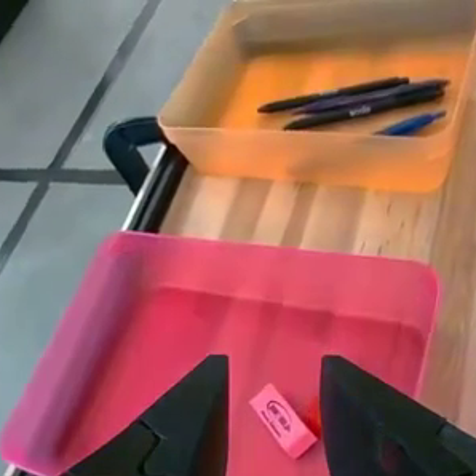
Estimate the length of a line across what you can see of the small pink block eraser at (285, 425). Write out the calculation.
True span ≈ 5.1 cm
Edge pixels: (258, 393), (306, 450)
Span in the image = sqrt((306 - 258)^2 + (450 - 393)^2) = 75 px
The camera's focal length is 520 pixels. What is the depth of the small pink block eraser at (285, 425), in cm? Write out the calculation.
Depth = focal length * true span / span in the image = 520 * 5.1 / 75 = 35.4 cm
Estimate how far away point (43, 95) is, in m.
2.60
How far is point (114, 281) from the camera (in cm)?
42.4
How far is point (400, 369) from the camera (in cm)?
34.7
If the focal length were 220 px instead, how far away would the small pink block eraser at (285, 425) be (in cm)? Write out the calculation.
Depth = focal length * true span / span in the image = 220 * 5.1 / 75 = 15.0 cm
